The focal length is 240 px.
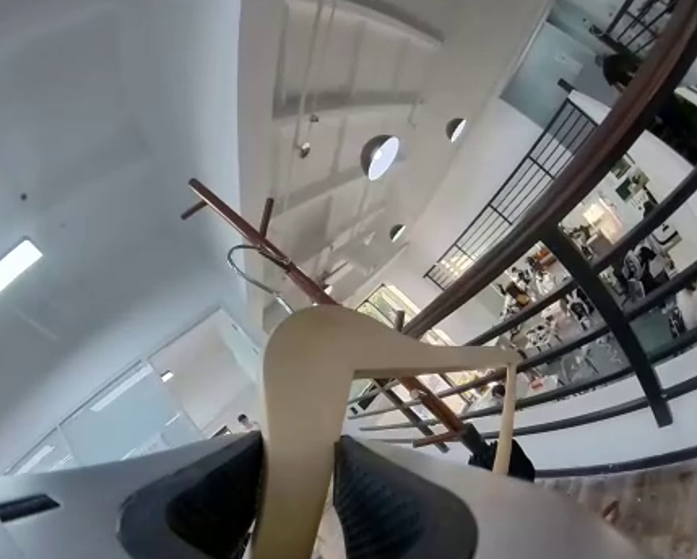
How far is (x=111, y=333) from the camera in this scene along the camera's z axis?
5.401 feet

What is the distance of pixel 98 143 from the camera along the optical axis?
1232mm

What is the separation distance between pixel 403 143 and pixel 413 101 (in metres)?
0.927

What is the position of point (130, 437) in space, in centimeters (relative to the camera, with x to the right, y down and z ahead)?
(-176.9, 128.8, 127.0)

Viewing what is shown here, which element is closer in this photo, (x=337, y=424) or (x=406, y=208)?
(x=337, y=424)

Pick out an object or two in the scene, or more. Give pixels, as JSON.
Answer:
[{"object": "wooden hanger", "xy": [320, 338]}]

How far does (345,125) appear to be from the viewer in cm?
372.8

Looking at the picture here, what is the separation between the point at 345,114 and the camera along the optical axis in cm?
354.1

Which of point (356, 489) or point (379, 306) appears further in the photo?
point (379, 306)

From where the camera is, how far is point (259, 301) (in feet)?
8.084

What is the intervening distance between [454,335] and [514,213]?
126.59 inches

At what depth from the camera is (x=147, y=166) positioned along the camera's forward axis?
1.686m

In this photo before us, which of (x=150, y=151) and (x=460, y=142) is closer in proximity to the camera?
(x=150, y=151)

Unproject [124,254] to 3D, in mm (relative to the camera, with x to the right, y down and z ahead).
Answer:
(-2294, -346, 1928)

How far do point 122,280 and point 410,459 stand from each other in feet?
9.962

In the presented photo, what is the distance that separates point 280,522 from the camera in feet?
0.211

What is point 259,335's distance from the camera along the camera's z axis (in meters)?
2.202

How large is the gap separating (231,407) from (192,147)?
3.984 metres
